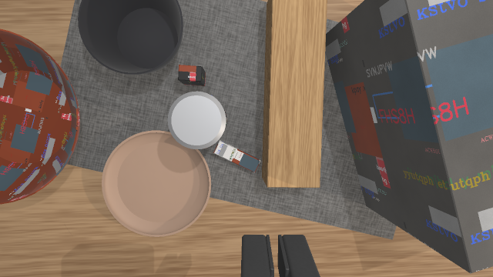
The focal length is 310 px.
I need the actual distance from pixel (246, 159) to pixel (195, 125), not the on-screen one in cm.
13.6
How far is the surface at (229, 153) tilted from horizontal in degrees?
0
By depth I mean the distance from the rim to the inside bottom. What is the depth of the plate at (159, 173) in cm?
1.0
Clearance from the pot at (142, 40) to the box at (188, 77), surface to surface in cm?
0.9
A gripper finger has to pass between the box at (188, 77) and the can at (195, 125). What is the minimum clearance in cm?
1.8
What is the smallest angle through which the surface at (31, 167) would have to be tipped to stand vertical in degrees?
39
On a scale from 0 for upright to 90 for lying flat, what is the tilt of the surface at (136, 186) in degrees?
90
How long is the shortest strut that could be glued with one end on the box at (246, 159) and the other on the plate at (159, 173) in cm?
1.4
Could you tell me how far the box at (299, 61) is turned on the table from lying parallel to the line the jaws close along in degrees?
89
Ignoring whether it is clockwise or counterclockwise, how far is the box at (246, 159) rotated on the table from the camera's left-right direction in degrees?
26
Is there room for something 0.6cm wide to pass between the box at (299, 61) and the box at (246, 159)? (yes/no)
No
